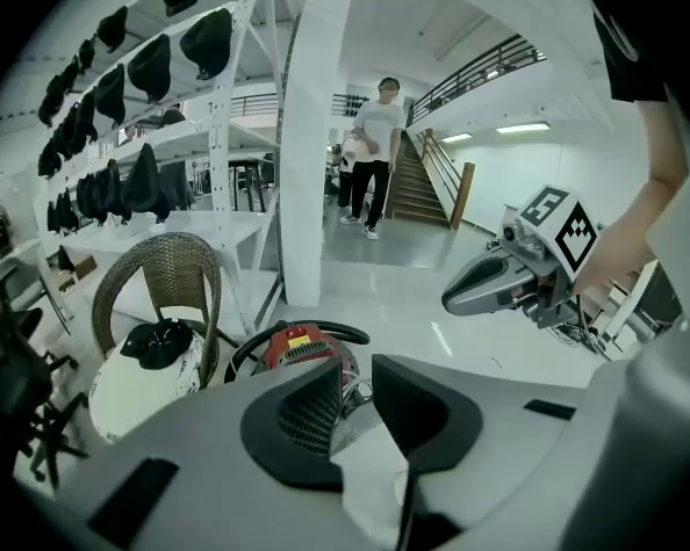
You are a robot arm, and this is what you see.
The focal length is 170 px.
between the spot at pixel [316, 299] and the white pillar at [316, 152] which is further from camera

That's the spot at pixel [316, 299].

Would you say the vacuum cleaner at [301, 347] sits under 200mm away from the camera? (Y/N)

N.

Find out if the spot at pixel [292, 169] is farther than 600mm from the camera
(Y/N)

Y.

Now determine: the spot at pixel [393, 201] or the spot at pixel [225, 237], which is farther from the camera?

The spot at pixel [393, 201] is more distant.

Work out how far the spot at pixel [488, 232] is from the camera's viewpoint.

About 3307mm.

